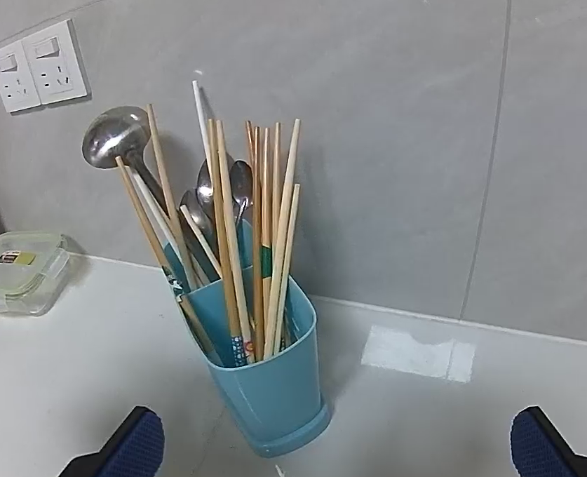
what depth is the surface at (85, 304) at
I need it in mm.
About 518 millimetres.
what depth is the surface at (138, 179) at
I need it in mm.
About 341 millimetres.
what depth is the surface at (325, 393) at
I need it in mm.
About 377 millimetres.
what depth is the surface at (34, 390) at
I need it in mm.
About 417 millimetres.
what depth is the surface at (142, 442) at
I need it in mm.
About 91 millimetres.
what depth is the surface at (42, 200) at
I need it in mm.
About 558 millimetres.
